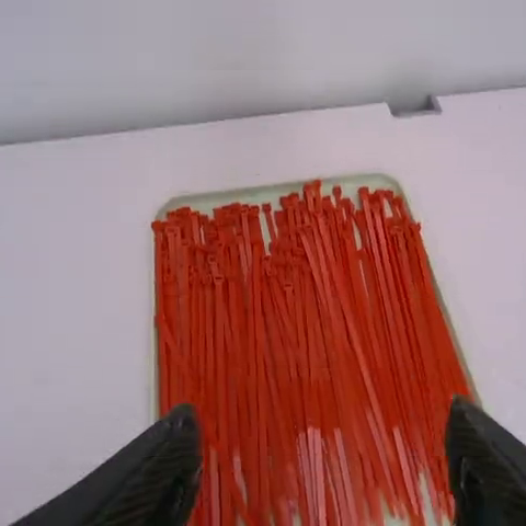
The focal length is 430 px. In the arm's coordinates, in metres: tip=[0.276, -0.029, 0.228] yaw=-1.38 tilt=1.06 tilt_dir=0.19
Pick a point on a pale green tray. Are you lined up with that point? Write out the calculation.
Pale green tray: pixel (163, 207)
Going straight down, the gripper lands at: (319, 517)
Gap right in the picture ≈ -0.163 m
Gap up in the picture ≈ 0.275 m
Picture right, in the arm's axes = (cos(yaw), sin(yaw)) = (cos(-1.38), sin(-1.38)) = (0.190, -0.982)
Picture up, in the arm's axes = (-sin(yaw), cos(yaw)) = (0.982, 0.190)
Move = gap right × picture right + gap up × picture up = -0.163 × (0.190, -0.982) + 0.275 × (0.982, 0.190) = (0.239, 0.212) m
Target = tip + move = (0.276, -0.029) + (0.239, 0.212) = (0.515, 0.183) m
Distance to move = √(0.239² + 0.212²) = 0.319 m
Lined up (within 0.02 m)? 0.319 ≥ 0.02, so no
